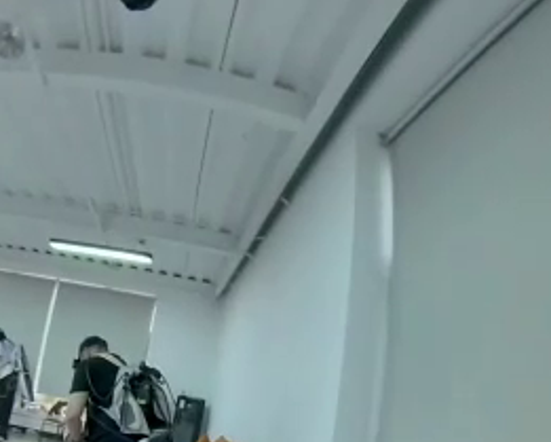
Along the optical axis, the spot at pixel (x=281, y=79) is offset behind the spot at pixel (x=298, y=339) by 0.27 m.
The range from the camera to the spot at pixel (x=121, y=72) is 1.57 m.
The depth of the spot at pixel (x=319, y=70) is 1.70 m.
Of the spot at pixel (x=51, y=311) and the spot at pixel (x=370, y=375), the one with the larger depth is the spot at pixel (x=51, y=311).
